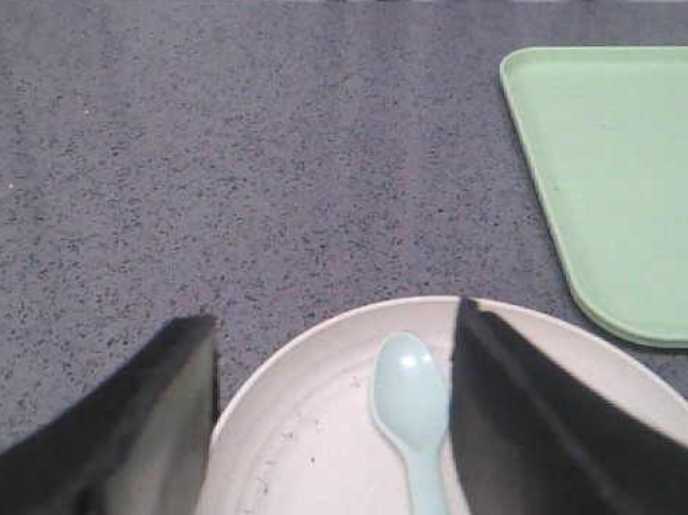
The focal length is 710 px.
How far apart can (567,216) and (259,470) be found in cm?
21.7

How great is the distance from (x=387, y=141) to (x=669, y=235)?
0.555 feet

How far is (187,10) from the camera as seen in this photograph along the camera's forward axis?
1.869ft

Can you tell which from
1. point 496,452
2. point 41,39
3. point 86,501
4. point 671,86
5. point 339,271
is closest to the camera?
point 86,501

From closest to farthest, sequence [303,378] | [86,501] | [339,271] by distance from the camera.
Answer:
1. [86,501]
2. [303,378]
3. [339,271]

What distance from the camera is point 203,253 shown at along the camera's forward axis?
0.372 m

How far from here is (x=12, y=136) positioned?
0.442m

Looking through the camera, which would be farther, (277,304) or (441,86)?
(441,86)

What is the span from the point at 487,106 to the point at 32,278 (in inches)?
11.82

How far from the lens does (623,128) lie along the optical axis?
0.452 metres

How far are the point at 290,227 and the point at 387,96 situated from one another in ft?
0.481

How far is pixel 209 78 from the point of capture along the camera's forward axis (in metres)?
0.494

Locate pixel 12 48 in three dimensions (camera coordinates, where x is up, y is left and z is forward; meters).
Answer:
(0.157, 0.249, 0.520)

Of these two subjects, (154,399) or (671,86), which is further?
(671,86)

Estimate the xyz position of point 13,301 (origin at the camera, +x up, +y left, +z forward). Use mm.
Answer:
(-21, 160, 347)

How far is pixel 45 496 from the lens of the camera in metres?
0.068

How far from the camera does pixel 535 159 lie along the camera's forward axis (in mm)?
410

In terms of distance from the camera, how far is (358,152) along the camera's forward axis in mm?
436

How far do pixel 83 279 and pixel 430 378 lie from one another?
179mm

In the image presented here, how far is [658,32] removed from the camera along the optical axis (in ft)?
1.803

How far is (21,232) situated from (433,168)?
0.236 metres

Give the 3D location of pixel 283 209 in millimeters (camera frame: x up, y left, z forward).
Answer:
(27, 34, 398)

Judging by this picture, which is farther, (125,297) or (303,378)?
(125,297)
